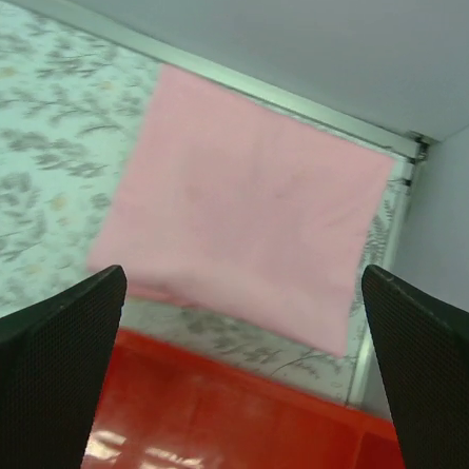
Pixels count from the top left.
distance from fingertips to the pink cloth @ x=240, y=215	25 cm.
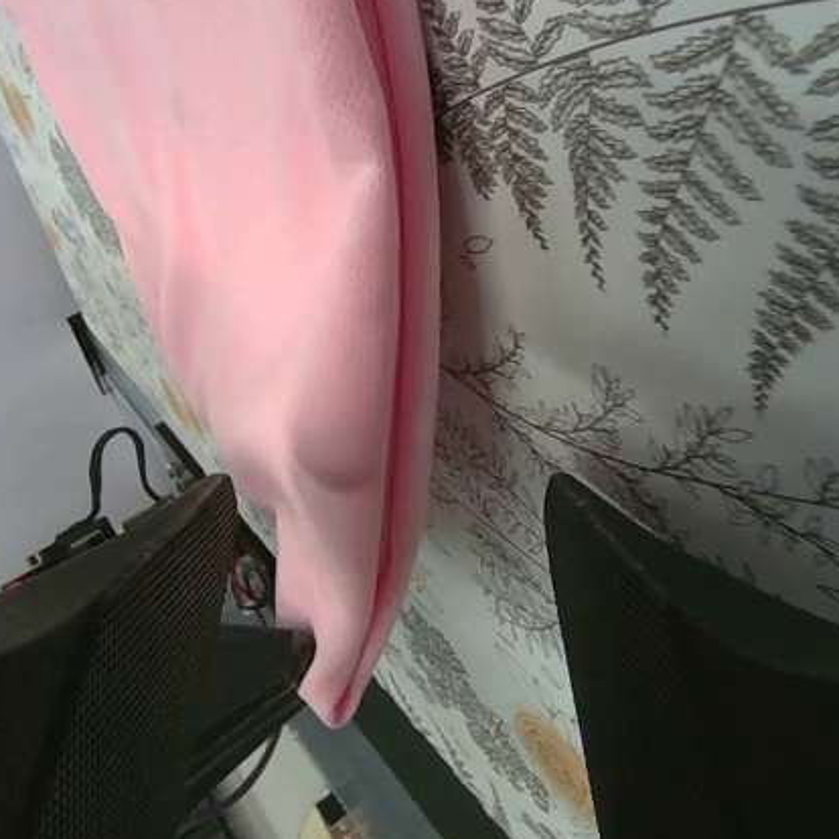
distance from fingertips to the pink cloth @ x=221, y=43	10 cm.
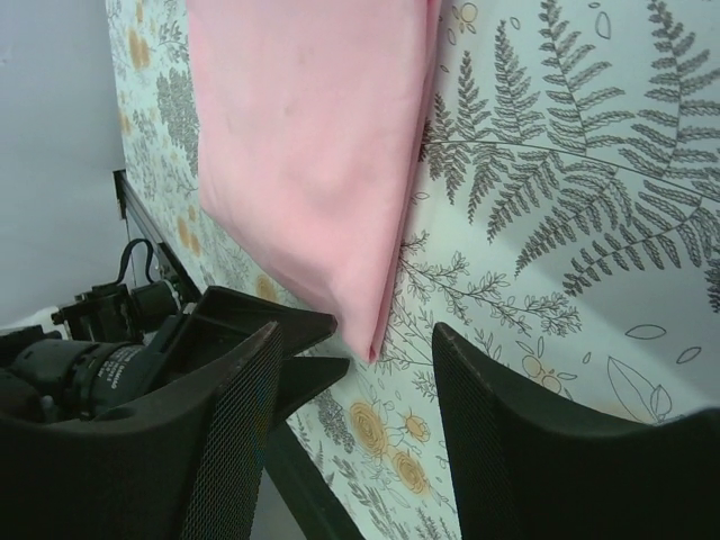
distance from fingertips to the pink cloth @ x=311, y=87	15 cm.
